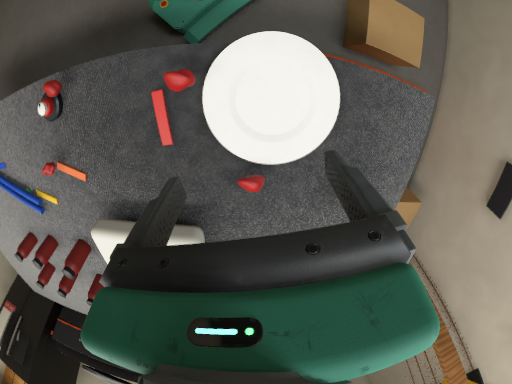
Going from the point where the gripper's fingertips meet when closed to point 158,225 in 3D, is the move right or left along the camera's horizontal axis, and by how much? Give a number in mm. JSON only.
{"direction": "left", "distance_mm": 55}

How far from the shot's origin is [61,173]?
509 millimetres

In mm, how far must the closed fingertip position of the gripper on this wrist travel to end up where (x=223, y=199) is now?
475

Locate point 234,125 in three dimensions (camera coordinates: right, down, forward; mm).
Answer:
(-53, -163, 481)

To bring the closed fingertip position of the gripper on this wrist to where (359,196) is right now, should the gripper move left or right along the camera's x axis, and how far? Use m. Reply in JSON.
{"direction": "right", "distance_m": 0.055}

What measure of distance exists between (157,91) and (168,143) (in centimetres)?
14.1

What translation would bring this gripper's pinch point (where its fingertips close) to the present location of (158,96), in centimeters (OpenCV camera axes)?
(-23.6, -22.1, 27.4)

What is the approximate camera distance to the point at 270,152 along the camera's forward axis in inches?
20.71

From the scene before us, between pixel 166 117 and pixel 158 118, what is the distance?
22 mm

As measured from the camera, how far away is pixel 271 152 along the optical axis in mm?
526

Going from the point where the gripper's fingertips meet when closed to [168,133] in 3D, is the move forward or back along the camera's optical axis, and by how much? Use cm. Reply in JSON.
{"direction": "forward", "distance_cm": 32.9}

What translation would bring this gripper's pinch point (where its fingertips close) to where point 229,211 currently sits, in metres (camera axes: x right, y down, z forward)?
(-0.080, 0.075, 0.491)

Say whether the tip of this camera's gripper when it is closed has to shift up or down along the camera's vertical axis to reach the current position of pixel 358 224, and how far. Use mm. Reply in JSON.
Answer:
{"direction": "down", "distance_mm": 24}

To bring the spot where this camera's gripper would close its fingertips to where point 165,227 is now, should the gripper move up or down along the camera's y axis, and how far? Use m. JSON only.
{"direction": "down", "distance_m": 0.036}

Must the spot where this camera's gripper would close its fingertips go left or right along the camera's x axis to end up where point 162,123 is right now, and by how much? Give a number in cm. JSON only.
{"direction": "left", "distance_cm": 23.5}

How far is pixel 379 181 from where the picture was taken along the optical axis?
61.9cm

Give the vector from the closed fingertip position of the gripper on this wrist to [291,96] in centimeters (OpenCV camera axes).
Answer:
(9.0, -22.0, 30.6)

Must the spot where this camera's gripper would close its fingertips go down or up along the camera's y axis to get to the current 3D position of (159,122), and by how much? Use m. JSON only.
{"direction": "up", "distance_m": 0.164}

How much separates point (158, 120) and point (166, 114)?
27 mm

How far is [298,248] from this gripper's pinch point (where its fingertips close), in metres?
0.099
